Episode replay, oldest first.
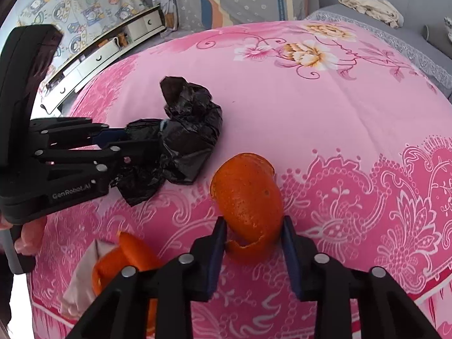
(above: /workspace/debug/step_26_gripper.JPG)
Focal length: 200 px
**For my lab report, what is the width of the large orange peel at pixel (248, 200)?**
37mm

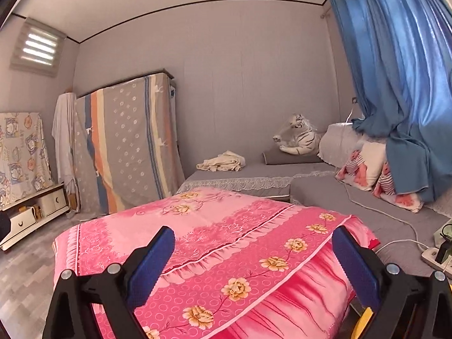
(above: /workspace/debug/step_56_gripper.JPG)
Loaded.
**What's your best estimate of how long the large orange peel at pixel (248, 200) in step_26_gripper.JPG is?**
65mm

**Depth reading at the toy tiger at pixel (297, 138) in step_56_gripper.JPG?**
2346mm

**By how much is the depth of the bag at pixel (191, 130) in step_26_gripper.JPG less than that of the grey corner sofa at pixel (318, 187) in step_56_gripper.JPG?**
1149mm

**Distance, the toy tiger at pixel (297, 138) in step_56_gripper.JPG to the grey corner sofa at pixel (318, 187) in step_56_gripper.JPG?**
1184mm

